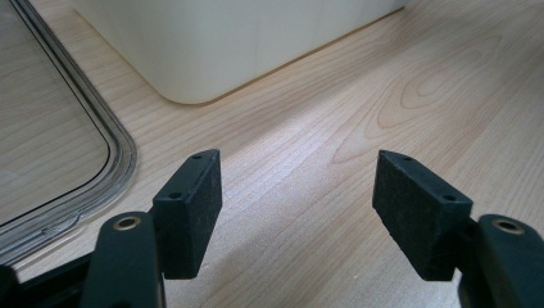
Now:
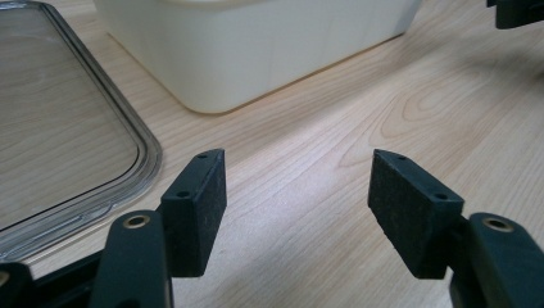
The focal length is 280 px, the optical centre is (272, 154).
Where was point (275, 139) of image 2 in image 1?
[263, 132]
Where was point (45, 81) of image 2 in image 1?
[0, 67]
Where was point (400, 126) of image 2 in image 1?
[398, 114]
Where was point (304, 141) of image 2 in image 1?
[295, 134]
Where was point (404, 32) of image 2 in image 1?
[404, 6]
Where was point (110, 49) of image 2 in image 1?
[78, 28]
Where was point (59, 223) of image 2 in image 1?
[19, 239]
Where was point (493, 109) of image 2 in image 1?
[496, 94]
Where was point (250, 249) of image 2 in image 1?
[236, 261]
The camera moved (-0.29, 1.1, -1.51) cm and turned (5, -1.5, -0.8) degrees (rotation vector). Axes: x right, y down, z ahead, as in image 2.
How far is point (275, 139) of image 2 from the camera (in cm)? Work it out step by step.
Same point in image 1: (263, 132)
Lens distortion: small
With the camera's turn undone = (263, 132) rotated by (-5, 1.5, 0.8) degrees = (270, 156)
Shift in y = 156 - 139 = 17 px
Pixels from centre = 156 - 154 = 2 px
Depth = (focal length * move down - pixels from centre * move ahead) / shift = (280 * 1.1 - 2 * (-1.51)) / 17 = (308 - (-3.02)) / 17 = 311.02 / 17 = 18.3 cm
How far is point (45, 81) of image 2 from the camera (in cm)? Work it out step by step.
Same point in image 1: (0, 67)
Lens distortion: small
With the camera's turn undone = (0, 67) rotated by (-5, 1.5, 0.8) degrees = (21, 91)
Shift in x = 21 - 45 = -24 px
Pixels from centre = 21 - 272 = -251 px
Depth = (focal length * move right - pixels from centre * move ahead) / shift = (280 * (-0.29) - (-251) * (-1.51)) / (-24) = (-81.2 - 379.01) / (-24) = -460.21 / (-24) = 19.2 cm
